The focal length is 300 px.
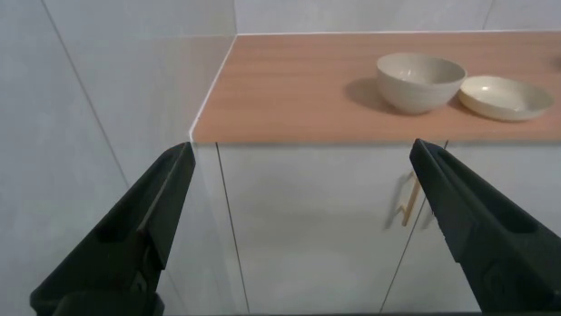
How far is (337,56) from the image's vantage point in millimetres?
784

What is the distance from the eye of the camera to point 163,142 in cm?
37.8

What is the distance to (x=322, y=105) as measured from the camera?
547mm

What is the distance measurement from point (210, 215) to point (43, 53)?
410mm

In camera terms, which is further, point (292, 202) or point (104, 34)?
point (292, 202)

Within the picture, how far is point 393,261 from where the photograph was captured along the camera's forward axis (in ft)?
2.27

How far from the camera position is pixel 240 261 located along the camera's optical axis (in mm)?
699

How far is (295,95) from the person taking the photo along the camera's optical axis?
581mm

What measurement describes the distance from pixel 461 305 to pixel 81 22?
1.06m

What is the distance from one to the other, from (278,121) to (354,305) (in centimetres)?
65.1

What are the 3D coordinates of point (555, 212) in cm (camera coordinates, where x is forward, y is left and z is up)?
(57.6, -55.5, -11.1)

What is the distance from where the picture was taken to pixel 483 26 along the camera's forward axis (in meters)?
0.89

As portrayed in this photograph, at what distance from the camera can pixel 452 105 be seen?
54.6 centimetres

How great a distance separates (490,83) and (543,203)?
257mm

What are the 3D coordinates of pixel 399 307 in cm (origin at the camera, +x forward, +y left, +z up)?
(84.5, -35.2, -44.0)

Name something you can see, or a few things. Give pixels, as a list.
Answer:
- bowl (419, 82)

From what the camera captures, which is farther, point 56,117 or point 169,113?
point 169,113

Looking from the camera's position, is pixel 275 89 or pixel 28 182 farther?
pixel 275 89
